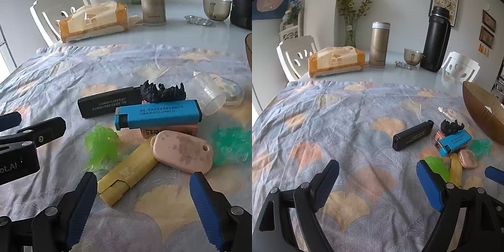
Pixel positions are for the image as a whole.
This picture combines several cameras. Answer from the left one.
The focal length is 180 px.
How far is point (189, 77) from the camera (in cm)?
25.1
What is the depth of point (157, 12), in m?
0.427
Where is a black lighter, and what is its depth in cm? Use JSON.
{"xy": [108, 103], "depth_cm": 20.6}
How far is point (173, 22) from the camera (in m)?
0.471
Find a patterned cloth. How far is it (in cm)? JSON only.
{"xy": [169, 228], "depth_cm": 12.2}
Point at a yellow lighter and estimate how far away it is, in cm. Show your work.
Position in the image: (129, 173)
Opposite edges: (120, 162), (138, 182)
Span in the image = sqrt((138 - 120)^2 + (182 - 162)^2) = 27 px
Physical span: about 2.3 cm
Distance = focal length * physical span / span in the image = 180 * 2.3 / 27 = 15.3 cm
